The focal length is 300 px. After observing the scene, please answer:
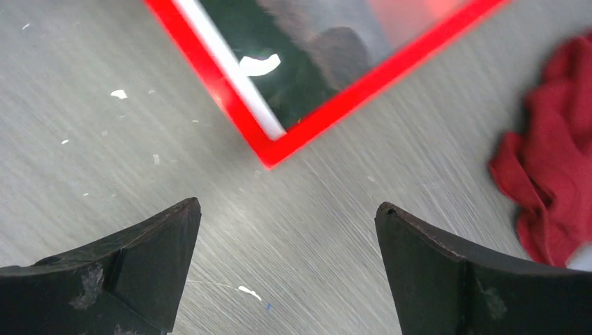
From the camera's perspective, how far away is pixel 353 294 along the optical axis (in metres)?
0.351

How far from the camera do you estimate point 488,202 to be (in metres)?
0.366

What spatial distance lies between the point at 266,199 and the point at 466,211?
24.3cm

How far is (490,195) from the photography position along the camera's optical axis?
365 millimetres

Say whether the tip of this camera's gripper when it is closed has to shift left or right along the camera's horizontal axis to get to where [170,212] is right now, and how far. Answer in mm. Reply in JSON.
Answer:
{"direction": "left", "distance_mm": 48}

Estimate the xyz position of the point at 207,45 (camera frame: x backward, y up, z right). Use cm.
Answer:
(-27.1, 11.4, -7.6)

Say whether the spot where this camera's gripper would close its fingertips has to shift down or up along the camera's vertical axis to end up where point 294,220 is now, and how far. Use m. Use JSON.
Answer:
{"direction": "down", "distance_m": 0.034}

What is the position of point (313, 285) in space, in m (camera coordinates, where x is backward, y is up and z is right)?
(-0.338, -0.128, 0.024)

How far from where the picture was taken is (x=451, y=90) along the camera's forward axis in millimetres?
329

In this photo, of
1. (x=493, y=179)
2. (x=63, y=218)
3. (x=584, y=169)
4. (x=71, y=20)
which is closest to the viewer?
(x=71, y=20)

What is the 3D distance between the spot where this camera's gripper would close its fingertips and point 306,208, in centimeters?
17.3

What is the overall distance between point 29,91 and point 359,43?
0.297m

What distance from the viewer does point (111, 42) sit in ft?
0.840

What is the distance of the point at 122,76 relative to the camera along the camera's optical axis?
0.862 feet

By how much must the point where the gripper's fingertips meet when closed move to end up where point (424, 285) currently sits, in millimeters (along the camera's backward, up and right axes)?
(53, -19, 45)

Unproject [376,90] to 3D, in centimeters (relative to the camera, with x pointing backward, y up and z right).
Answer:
(-30.6, 8.2, 8.6)

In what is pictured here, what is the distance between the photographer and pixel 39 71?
249 mm

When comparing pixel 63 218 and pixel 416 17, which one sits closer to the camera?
pixel 63 218

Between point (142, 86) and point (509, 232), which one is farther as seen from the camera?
point (509, 232)

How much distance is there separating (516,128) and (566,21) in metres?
0.129

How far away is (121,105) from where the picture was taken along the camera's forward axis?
0.267 metres

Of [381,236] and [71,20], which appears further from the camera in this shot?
[71,20]

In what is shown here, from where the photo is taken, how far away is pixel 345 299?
1.148 feet

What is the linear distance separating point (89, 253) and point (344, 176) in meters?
0.264

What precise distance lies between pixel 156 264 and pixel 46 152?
0.772 ft

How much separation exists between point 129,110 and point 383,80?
9.64 inches

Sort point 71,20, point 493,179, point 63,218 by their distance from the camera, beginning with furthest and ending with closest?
point 493,179
point 63,218
point 71,20
